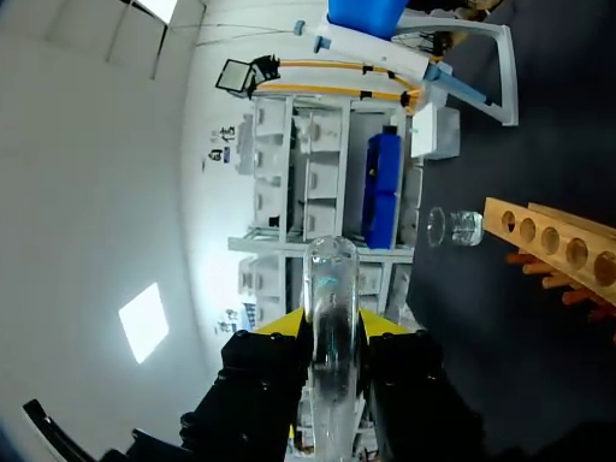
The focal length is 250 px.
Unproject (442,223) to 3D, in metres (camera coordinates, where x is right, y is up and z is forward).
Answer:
(0.209, 0.011, 0.359)

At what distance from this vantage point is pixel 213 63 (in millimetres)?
2113

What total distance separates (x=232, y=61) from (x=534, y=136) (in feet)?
6.14

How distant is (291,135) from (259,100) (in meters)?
0.38

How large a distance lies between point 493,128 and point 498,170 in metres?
0.07

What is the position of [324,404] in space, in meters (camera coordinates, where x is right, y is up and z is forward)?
(0.006, -0.092, 0.112)

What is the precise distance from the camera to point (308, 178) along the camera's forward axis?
1807 millimetres

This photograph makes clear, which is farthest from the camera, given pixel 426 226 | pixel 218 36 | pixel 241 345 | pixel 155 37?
pixel 218 36

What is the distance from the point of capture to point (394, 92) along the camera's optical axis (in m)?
1.99

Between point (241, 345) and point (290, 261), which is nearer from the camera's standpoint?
point (241, 345)

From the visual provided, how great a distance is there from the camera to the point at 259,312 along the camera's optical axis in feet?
7.27

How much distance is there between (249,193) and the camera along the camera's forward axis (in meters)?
2.42

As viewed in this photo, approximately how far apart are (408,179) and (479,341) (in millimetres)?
1858

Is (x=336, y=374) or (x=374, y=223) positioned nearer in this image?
(x=336, y=374)

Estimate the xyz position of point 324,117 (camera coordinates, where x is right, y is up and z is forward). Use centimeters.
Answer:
(10.4, 80.8, 168.2)

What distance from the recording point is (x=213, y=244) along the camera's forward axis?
2.61m

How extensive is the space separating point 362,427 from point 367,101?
3821mm

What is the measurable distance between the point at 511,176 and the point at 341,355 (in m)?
0.34

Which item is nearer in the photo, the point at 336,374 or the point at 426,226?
the point at 336,374

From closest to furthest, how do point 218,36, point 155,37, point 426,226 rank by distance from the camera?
point 426,226
point 155,37
point 218,36

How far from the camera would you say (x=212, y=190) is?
245.7 cm

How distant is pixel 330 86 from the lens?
6.731 ft

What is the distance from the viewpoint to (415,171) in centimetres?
194.6
